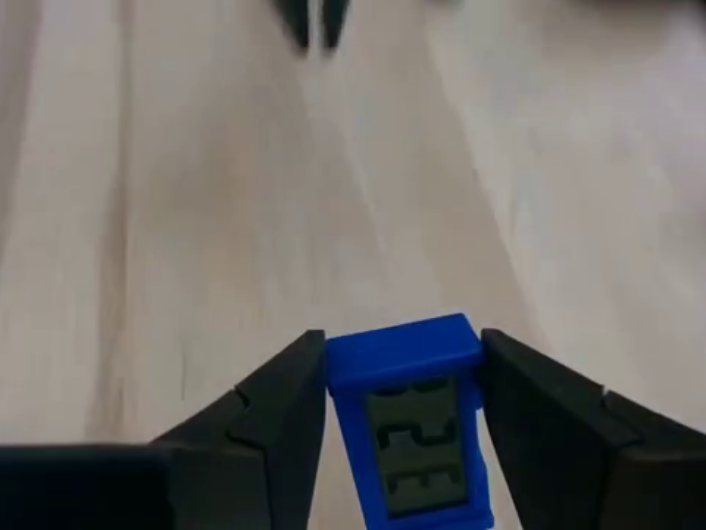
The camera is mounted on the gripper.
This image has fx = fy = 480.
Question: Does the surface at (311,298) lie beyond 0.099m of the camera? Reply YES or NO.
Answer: YES

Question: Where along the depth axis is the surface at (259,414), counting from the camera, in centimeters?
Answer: ~6.7cm

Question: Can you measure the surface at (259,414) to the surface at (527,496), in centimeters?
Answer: ~4.9cm

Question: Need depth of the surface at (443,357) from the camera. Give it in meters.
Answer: ~0.099m

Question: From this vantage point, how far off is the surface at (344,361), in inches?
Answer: ~4.0in

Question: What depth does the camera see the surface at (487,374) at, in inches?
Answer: ~3.8in

